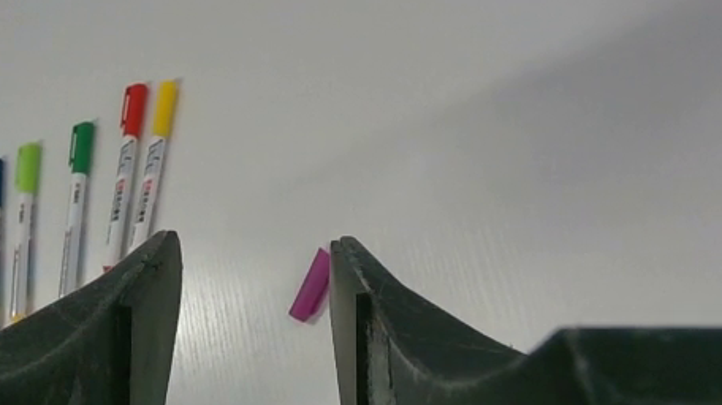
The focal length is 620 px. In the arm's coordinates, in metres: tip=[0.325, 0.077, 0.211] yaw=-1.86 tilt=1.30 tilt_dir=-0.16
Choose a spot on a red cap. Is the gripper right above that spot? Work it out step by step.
Red cap: at (135, 97)
Spot straight below the gripper: (437, 340)
Offset right in the picture ≈ -0.196 m
Offset up in the picture ≈ 0.179 m
Picture right, in the arm's axes = (cos(yaw), sin(yaw)) = (cos(-1.86), sin(-1.86)) = (-0.285, -0.958)
Picture up, in the arm's axes = (-sin(yaw), cos(yaw)) = (0.958, -0.285)
Move = offset right × picture right + offset up × picture up = -0.196 × (-0.285, -0.958) + 0.179 × (0.958, -0.285) = (0.227, 0.137) m
New position = tip + move = (0.325, 0.077) + (0.227, 0.137) = (0.552, 0.214) m
Length of the move = √(0.227² + 0.137²) = 0.265 m
Lined up (within 0.02 m)? 0.265 ≥ 0.02, so no
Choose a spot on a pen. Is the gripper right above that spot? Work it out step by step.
Pen: at (83, 136)
Spot straight below the gripper: (437, 340)
Offset right in the picture ≈ -0.240 m
Offset up in the picture ≈ 0.156 m
Picture right, in the arm's axes = (cos(yaw), sin(yaw)) = (cos(-1.86), sin(-1.86)) = (-0.285, -0.958)
Picture up, in the arm's axes = (-sin(yaw), cos(yaw)) = (0.958, -0.285)
Move = offset right × picture right + offset up × picture up = -0.240 × (-0.285, -0.958) + 0.156 × (0.958, -0.285) = (0.218, 0.185) m
New position = tip + move = (0.325, 0.077) + (0.218, 0.185) = (0.543, 0.262) m
Length of the move = √(0.218² + 0.185²) = 0.286 m
Lined up (within 0.02 m)? 0.286 ≥ 0.02, so no
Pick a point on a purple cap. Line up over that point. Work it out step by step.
Purple cap: at (307, 302)
Spot straight below the gripper: (437, 340)
Offset right in the picture ≈ -0.067 m
Offset up in the picture ≈ 0.023 m
Picture right, in the arm's axes = (cos(yaw), sin(yaw)) = (cos(-1.86), sin(-1.86)) = (-0.285, -0.958)
Picture up, in the arm's axes = (-sin(yaw), cos(yaw)) = (0.958, -0.285)
Move = offset right × picture right + offset up × picture up = -0.067 × (-0.285, -0.958) + 0.023 × (0.958, -0.285) = (0.041, 0.058) m
New position = tip + move = (0.325, 0.077) + (0.041, 0.058) = (0.366, 0.135) m
Length of the move = √(0.041² + 0.058²) = 0.071 m
Lined up before moving (within 0.02 m)? 0.071 ≥ 0.02, so no
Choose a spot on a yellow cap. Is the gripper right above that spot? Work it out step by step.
Yellow cap: at (167, 90)
Spot straight below the gripper: (437, 340)
Offset right in the picture ≈ -0.171 m
Offset up in the picture ≈ 0.179 m
Picture right, in the arm's axes = (cos(yaw), sin(yaw)) = (cos(-1.86), sin(-1.86)) = (-0.285, -0.958)
Picture up, in the arm's axes = (-sin(yaw), cos(yaw)) = (0.958, -0.285)
Move = offset right × picture right + offset up × picture up = -0.171 × (-0.285, -0.958) + 0.179 × (0.958, -0.285) = (0.220, 0.113) m
New position = tip + move = (0.325, 0.077) + (0.220, 0.113) = (0.545, 0.190) m
Length of the move = √(0.220² + 0.113²) = 0.247 m
Lined up (within 0.02 m)? 0.247 ≥ 0.02, so no
